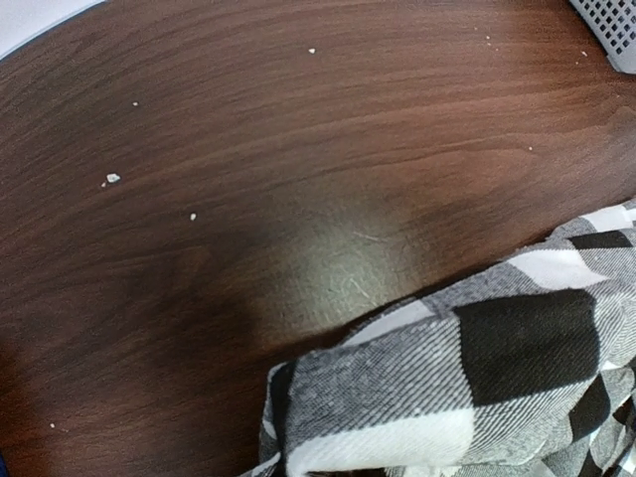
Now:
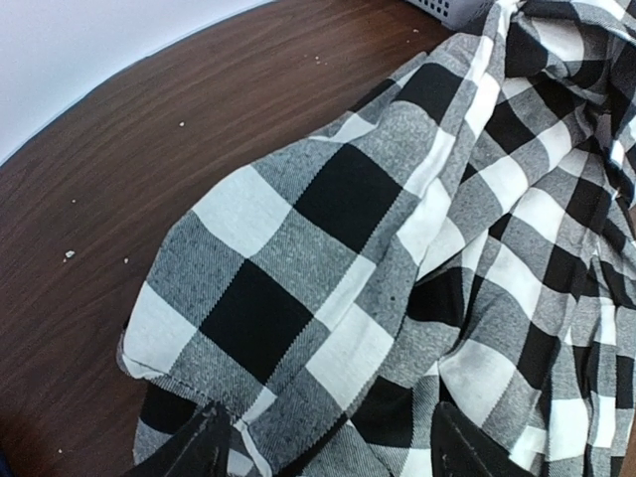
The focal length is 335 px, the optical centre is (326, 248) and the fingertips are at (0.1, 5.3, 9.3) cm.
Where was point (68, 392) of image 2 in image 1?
[75, 362]
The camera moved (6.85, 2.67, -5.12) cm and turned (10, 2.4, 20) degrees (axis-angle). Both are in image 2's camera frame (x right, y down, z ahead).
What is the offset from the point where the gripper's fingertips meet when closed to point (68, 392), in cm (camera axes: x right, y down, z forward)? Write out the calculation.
Match in image 1: (75, 362)
Lens distortion: large, but it mostly cancels out here
Without the rotation = (75, 362) rotated by (-10, -2.4, -20) degrees = (97, 533)
Disparity in y = 533 - 392 = 141 px
Pixels from centre = 533 - 248 = 285 px
Depth = (focal length * move down - pixels from centre * move ahead) / disparity = (335 * 2.67 - 285 * (-5.12)) / 141 = (894.45 - (-1459.2)) / 141 = 2353.65 / 141 = 16.7 cm
Right of the camera: about -17.7 cm
Down from the camera: about 9.8 cm
Offset = (right, down, depth) - fingertips = (-17.7, 9.8, 16.7) - (0.1, 5.3, 9.3) = (-17.8, 4.5, 7.4) cm
Between the fingers? no
